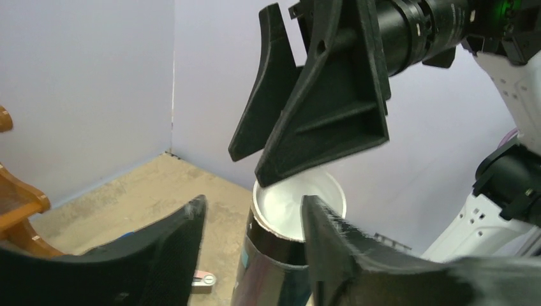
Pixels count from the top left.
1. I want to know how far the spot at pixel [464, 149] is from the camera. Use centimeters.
60.8
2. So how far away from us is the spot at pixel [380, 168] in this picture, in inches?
27.6
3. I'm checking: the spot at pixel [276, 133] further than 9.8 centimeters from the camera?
yes
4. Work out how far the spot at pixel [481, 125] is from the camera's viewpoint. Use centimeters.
57.7
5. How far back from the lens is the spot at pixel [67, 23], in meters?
0.529
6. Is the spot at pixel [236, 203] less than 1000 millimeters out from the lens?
yes
